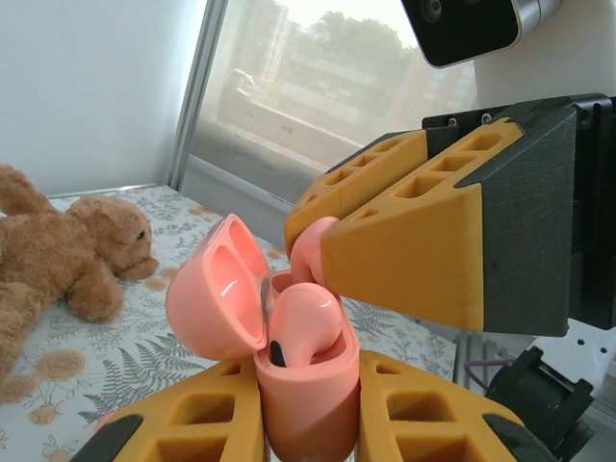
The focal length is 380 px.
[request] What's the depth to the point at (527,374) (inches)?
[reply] 14.7 in.
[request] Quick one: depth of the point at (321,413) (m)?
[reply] 0.068 m.
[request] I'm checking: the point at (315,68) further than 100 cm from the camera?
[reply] No.
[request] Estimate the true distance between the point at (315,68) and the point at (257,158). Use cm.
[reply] 24.0 cm.
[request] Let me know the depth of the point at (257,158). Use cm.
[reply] 90.2 cm.
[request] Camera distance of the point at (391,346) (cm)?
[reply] 59.3 cm.
